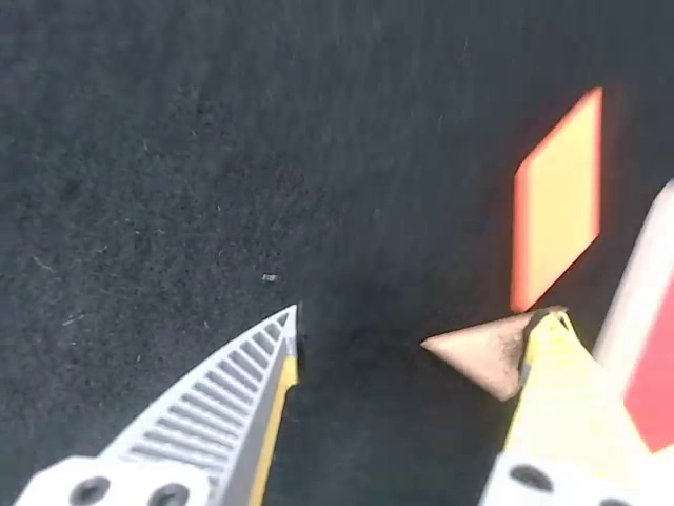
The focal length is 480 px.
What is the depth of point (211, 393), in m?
0.10
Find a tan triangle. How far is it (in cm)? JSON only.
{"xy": [474, 350], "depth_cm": 15.5}
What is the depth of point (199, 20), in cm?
15.3
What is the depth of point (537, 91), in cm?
16.6
